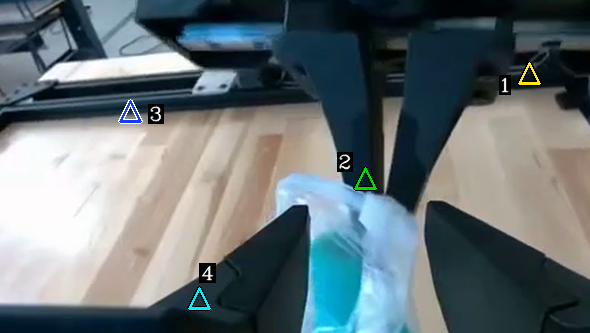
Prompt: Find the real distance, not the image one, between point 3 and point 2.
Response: About 53.7 cm

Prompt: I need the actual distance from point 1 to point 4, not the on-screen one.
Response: About 52.7 cm

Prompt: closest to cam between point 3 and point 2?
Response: Point 2

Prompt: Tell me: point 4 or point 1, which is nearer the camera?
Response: Point 4

